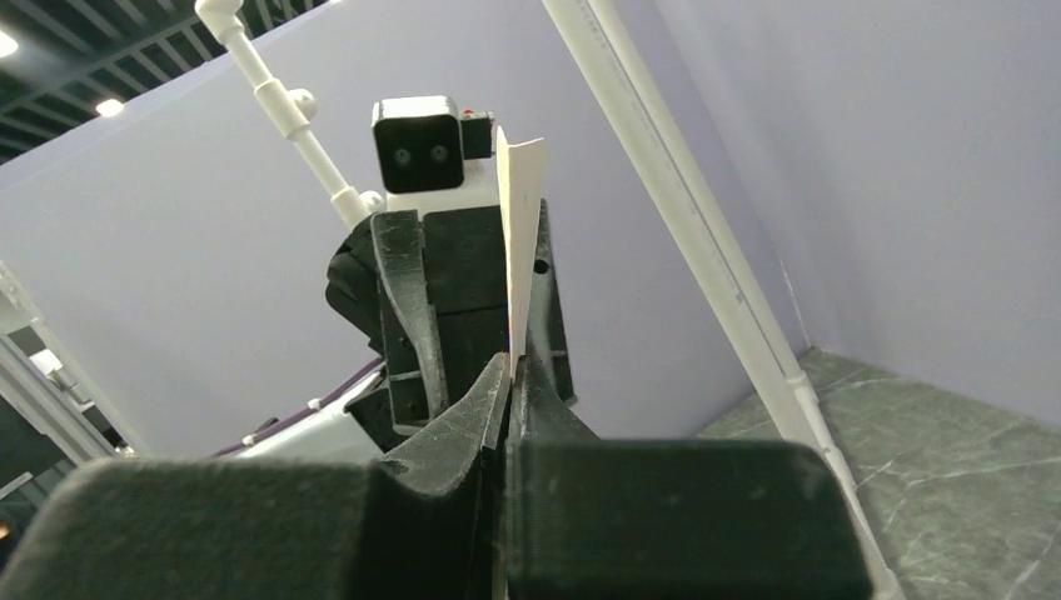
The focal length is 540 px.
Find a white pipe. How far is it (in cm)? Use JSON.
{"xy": [289, 106], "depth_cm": 63.8}
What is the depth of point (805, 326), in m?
1.005
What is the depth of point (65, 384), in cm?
78.1
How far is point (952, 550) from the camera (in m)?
0.559
